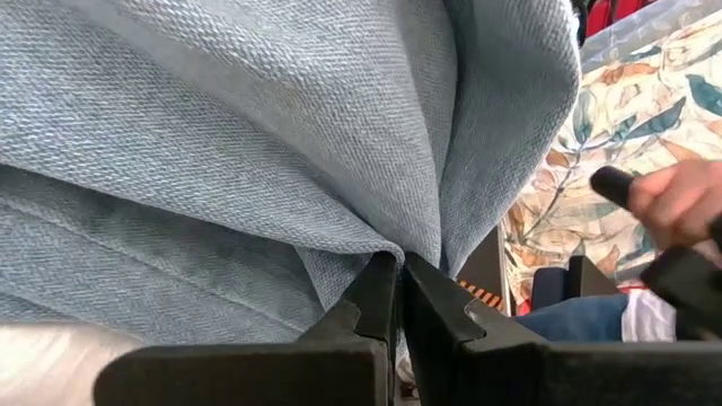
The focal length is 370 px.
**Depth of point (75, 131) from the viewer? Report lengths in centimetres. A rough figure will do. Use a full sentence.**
In this image, the depth of point (75, 131) is roughly 9 cm.

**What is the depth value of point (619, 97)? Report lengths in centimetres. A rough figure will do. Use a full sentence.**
Point (619, 97) sits 193 cm from the camera.

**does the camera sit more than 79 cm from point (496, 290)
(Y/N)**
Y

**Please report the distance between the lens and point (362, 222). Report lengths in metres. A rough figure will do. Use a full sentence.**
From the viewpoint of this photo, point (362, 222) is 0.11 m away.

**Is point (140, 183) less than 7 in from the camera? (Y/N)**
Y

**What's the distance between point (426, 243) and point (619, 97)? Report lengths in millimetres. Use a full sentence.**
Point (426, 243) and point (619, 97) sit about 2330 mm from each other.

